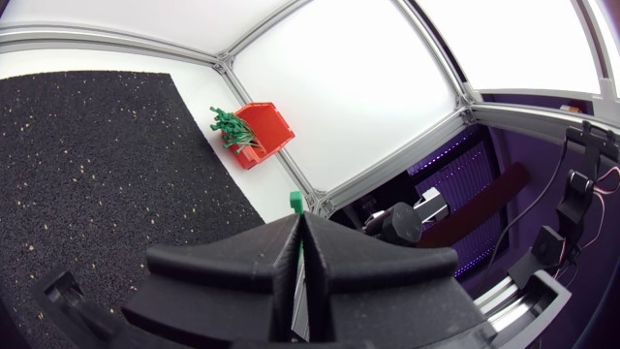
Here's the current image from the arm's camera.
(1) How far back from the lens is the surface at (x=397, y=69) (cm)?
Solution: Approximately 72.8cm
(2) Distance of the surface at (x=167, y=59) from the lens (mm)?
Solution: Approximately 510mm
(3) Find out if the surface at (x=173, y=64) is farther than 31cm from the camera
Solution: Yes
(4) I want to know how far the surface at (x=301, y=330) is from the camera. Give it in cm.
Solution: Approximately 33.9cm
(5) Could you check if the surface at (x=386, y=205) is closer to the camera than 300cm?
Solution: Yes
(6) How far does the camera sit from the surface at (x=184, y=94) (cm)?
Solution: Approximately 51.5cm
